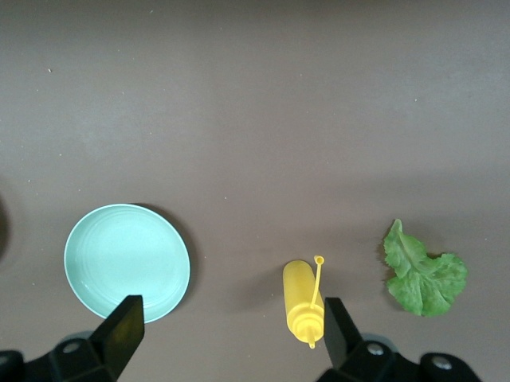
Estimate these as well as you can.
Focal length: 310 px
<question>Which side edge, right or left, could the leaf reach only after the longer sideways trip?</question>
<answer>left</answer>
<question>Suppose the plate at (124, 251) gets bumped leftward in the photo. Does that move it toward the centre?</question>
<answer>no</answer>
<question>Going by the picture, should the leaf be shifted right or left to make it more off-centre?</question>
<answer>right</answer>
